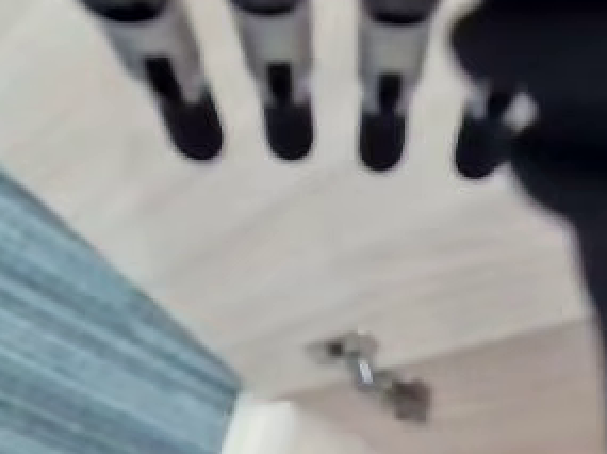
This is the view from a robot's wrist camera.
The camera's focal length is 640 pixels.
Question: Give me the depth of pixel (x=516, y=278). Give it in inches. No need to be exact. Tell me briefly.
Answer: Roughly 12 inches from the viewpoint.

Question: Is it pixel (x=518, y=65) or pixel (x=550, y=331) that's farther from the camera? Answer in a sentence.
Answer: Pixel (x=550, y=331) is more distant.

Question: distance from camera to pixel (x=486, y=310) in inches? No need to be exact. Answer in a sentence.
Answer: I'd say 13 inches.

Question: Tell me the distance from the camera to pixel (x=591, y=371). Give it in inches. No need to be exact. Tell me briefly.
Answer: 14 inches, roughly.

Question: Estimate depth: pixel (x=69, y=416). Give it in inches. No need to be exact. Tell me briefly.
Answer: 18 inches, roughly.

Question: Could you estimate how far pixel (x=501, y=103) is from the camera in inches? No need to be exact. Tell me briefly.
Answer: About 4 inches.

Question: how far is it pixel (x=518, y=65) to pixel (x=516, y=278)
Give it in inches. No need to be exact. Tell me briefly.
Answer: Approximately 11 inches.

